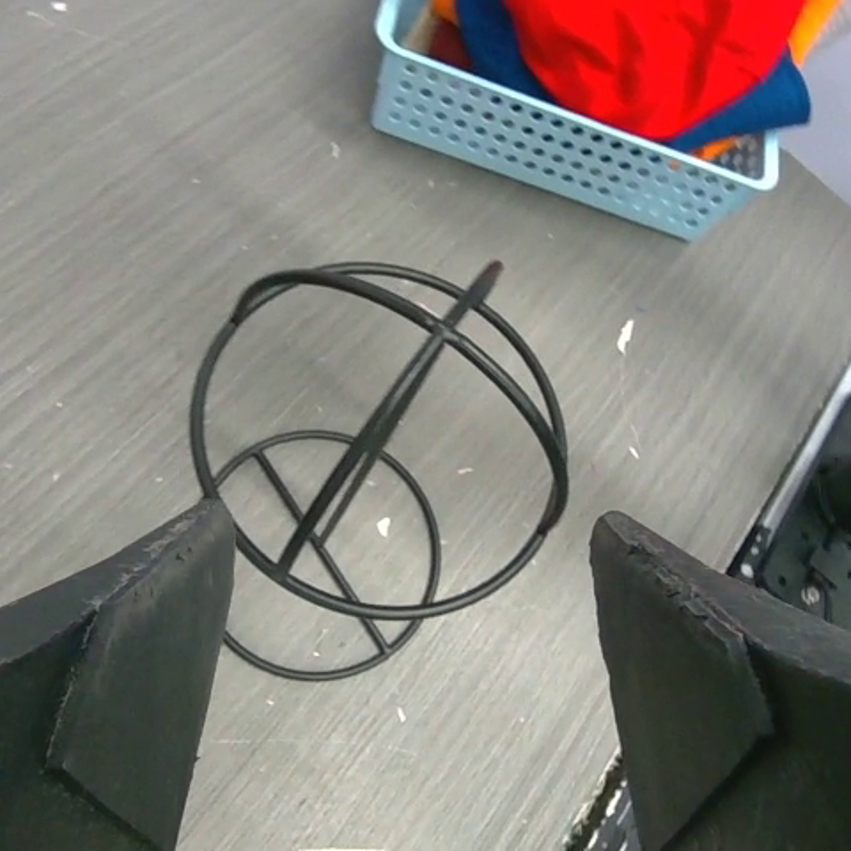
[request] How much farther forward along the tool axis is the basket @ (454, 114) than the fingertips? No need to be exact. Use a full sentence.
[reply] The gripper's remaining advance to be level with the basket @ (454, 114) is 42 centimeters.
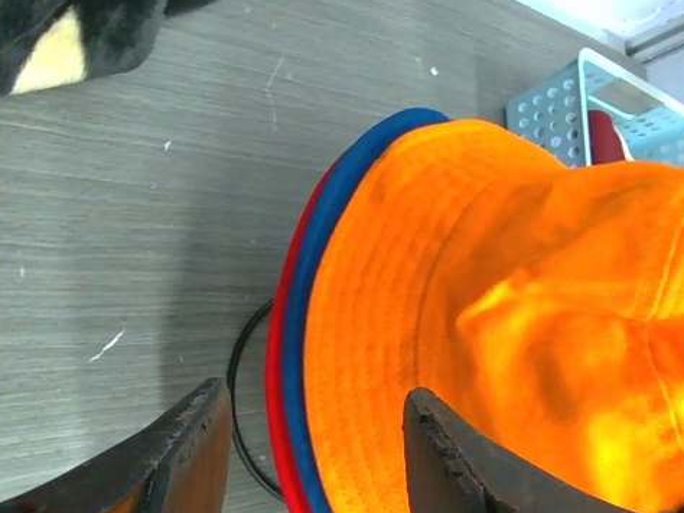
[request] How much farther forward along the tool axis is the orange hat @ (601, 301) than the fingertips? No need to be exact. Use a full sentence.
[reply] The gripper's remaining advance to be level with the orange hat @ (601, 301) is 5 centimeters.
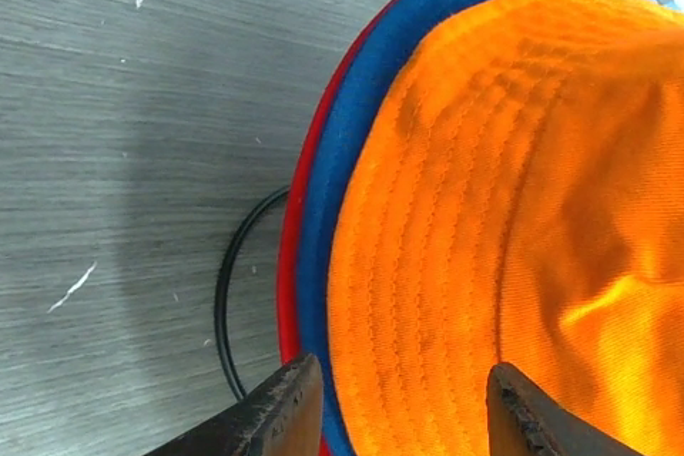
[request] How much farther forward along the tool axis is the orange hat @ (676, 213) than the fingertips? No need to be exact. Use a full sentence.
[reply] The gripper's remaining advance to be level with the orange hat @ (676, 213) is 3 centimeters.
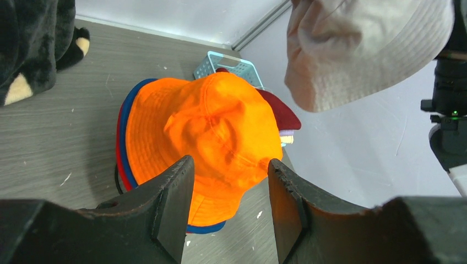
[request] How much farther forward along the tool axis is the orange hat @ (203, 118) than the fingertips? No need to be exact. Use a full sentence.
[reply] The gripper's remaining advance to be level with the orange hat @ (203, 118) is 11 centimeters.
